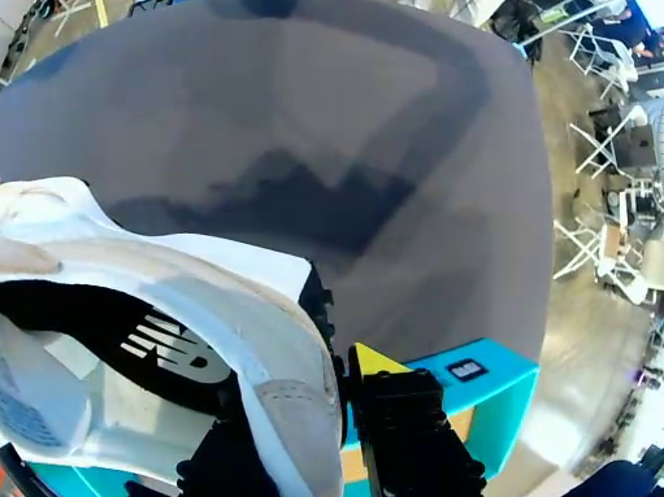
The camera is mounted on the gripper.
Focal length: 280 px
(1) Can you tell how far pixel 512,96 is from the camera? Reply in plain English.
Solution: 419 millimeters or so.
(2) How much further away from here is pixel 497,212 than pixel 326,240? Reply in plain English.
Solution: Close to 62 millimeters.
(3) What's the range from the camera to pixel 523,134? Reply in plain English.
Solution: The camera is 431 millimeters from pixel 523,134.
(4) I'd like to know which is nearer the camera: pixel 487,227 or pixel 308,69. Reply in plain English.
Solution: Pixel 308,69 is closest.
